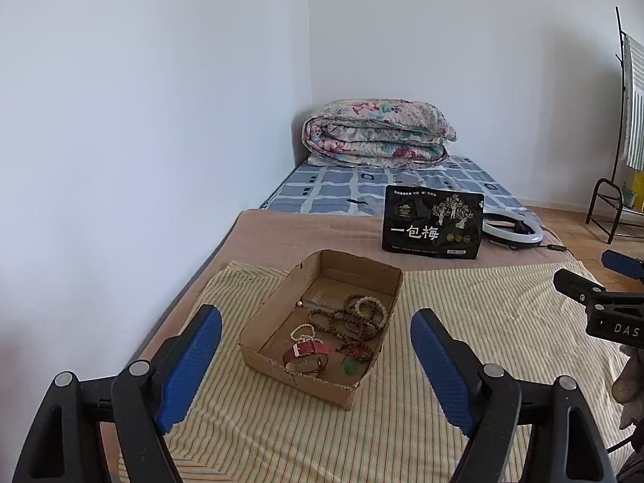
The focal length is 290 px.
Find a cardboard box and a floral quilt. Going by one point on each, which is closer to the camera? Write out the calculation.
Cardboard box: pixel (326, 277), depth ≈ 55.5 cm
Floral quilt: pixel (388, 133), depth ≈ 126.9 cm
Compare the depths: 55.5 < 126.9
Answer: cardboard box
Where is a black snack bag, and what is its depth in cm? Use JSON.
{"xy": [423, 222], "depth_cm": 61.7}
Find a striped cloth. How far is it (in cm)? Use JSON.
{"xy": [256, 445], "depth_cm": 26.8}
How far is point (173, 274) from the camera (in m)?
0.52
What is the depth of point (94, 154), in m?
0.30
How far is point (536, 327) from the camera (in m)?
0.39
